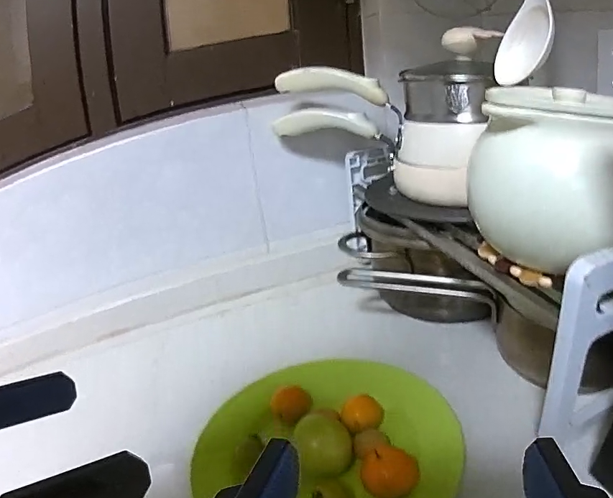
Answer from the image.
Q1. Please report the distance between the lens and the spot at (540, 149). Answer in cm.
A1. 25.0

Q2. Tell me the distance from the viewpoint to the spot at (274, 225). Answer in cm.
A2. 61.3

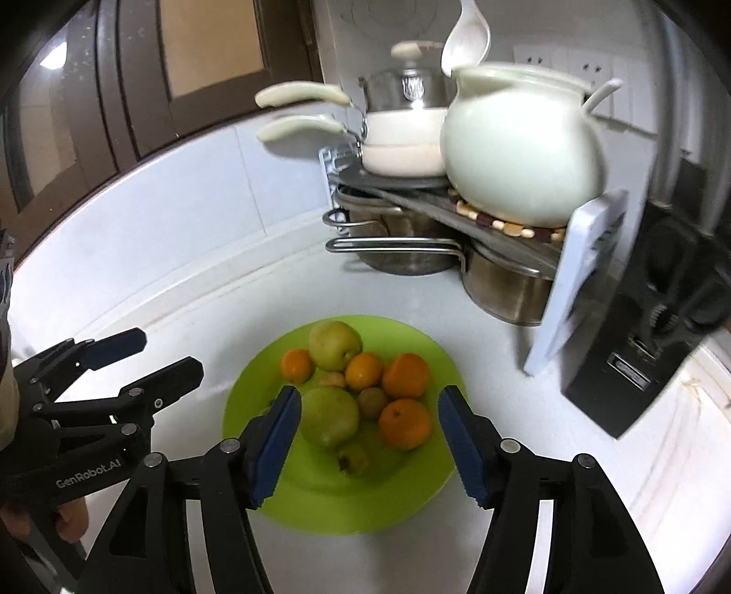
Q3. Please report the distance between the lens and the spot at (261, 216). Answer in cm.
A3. 42.7

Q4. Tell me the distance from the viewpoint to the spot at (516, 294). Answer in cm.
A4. 26.9

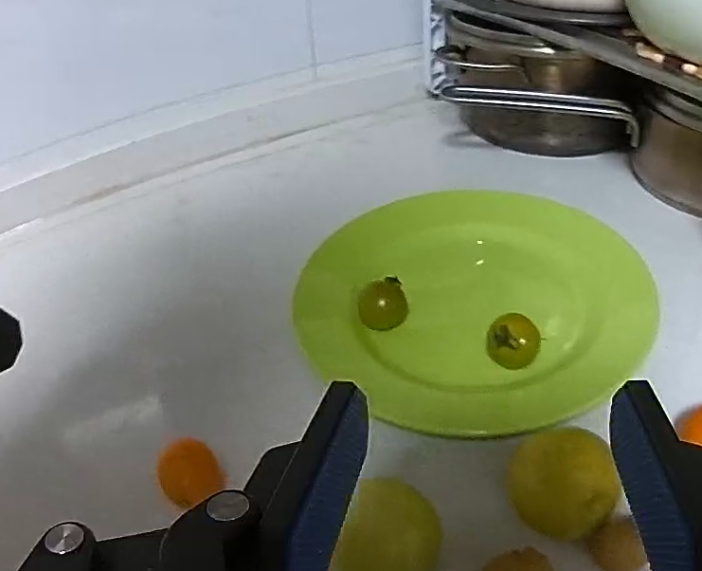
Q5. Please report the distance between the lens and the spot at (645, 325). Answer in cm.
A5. 29.7

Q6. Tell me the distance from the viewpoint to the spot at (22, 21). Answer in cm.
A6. 43.1

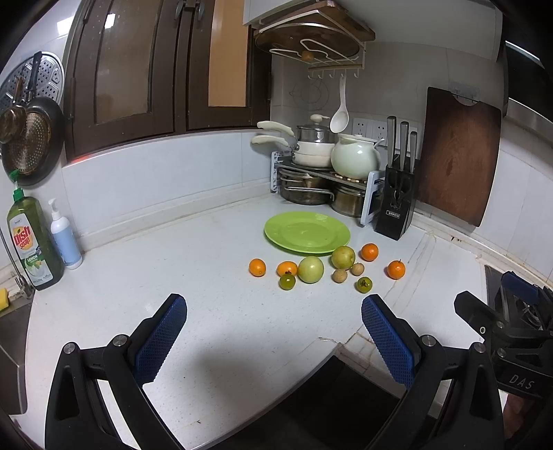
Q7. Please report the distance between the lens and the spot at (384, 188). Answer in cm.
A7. 52.8

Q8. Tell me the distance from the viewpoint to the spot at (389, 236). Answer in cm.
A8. 55.1

